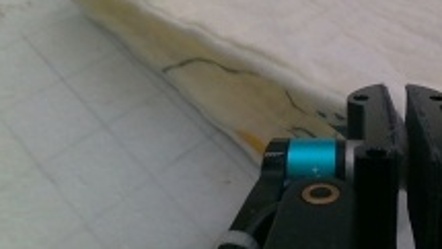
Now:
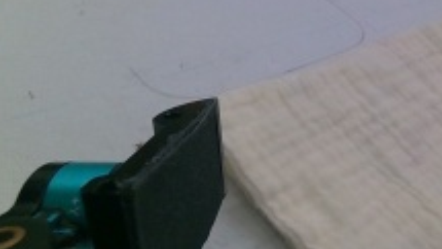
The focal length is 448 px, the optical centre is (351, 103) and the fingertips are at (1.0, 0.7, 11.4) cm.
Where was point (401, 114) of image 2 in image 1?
out of view
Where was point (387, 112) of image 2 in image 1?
out of view
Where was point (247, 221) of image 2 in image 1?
[133, 75]
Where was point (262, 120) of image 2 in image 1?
out of view
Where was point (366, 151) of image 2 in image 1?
out of view
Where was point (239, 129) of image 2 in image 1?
out of view
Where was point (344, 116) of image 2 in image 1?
out of view
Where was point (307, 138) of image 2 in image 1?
out of view
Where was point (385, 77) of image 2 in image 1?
out of view
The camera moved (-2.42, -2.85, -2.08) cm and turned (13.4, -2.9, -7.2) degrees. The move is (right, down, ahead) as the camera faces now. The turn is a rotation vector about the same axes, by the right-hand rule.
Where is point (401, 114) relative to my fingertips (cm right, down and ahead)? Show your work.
Same point in image 1: out of view, so can't triangulate
Estimated depth: about 22.2 cm
Right of the camera = (x - centre x) * depth / focal length = (401 - 351) * 22.2 / 448 = 2.5 cm
Down from the camera = (y - centre y) * depth / focal length = (114 - 103) * 22.2 / 448 = 0.5 cm
From the fingertips = (right, down, depth) - fingertips = (2.5, 0.5, 22.2) - (1.0, 0.7, 11.4) = (1.5, -0.2, 10.8) cm
Would closing now pinch that exact spot? no
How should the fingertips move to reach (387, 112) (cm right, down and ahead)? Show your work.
Same point in image 1: out of view, so can't triangulate
Estimated depth: about 22.0 cm
Right of the camera = (x - centre x) * depth / focal length = (387 - 351) * 22.0 / 448 = 1.8 cm
Down from the camera = (y - centre y) * depth / focal length = (112 - 103) * 22.0 / 448 = 0.4 cm
From the fingertips = (right, down, depth) - fingertips = (1.8, 0.4, 22.0) - (1.0, 0.7, 11.4) = (0.8, -0.3, 10.6) cm
Would closing now pinch that exact spot? no
